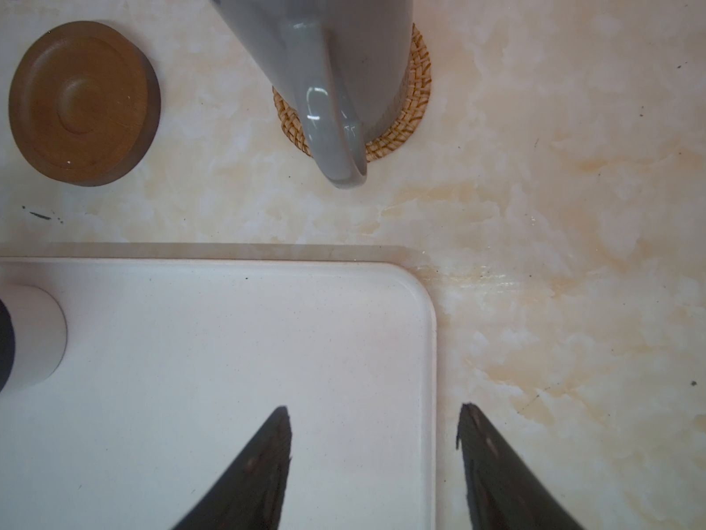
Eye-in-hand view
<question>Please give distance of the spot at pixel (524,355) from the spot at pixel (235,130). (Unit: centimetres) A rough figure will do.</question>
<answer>24 centimetres</answer>
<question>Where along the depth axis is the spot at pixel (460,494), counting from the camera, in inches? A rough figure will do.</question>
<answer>7 inches</answer>
